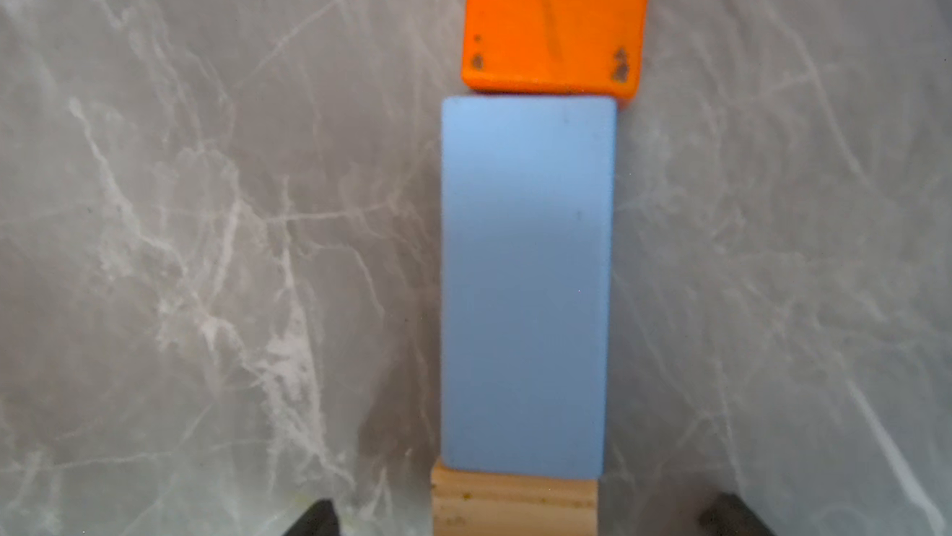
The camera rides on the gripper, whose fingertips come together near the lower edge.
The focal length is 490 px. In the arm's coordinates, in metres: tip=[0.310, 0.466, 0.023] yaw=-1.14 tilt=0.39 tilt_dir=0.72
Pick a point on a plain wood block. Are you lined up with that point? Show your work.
Plain wood block: pixel (512, 525)
Where the gripper would land: (532, 526)
Error right in the picture ≈ -0.002 m
Error up in the picture ≈ 0.005 m
Picture right, in the arm's axes = (cos(yaw), sin(yaw)) = (cos(-1.14), sin(-1.14)) = (0.418, -0.909)
Picture up, in the arm's axes = (-sin(yaw), cos(yaw)) = (0.909, 0.418)
Move = error right × picture right + error up × picture up = -0.002 × (0.418, -0.909) + 0.005 × (0.909, 0.418) = (0.004, 0.004) m
Target = tip + move = (0.310, 0.466) + (0.004, 0.004) = (0.314, 0.470) m
Distance to move = √(0.004² + 0.004²) = 0.006 m
Lined up (within 0.02 m)? 0.006 < 0.02, so yes
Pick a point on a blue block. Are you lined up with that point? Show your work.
Blue block: pixel (526, 149)
Where the gripper would land: (532, 526)
Error right in the picture ≈ 0.000 m
Error up in the picture ≈ 0.067 m
Picture right, in the arm's axes = (cos(yaw), sin(yaw)) = (cos(-1.14), sin(-1.14)) = (0.418, -0.909)
Picture up, in the arm's axes = (-sin(yaw), cos(yaw)) = (0.909, 0.418)
Move = error right × picture right + error up × picture up = 0.000 × (0.418, -0.909) + 0.067 × (0.909, 0.418) = (0.061, 0.028) m
Target = tip + move = (0.310, 0.466) + (0.061, 0.028) = (0.371, 0.494) m
Distance to move = √(0.061² + 0.028²) = 0.067 m
Lined up (within 0.02 m)? 0.067 ≥ 0.02, so no
